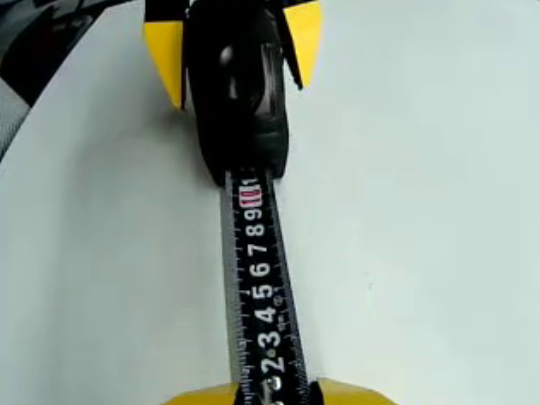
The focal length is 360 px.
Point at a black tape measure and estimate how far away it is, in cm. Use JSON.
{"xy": [260, 291], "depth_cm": 14.0}
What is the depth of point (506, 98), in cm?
23.8
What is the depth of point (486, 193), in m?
0.178
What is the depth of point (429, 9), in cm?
36.2
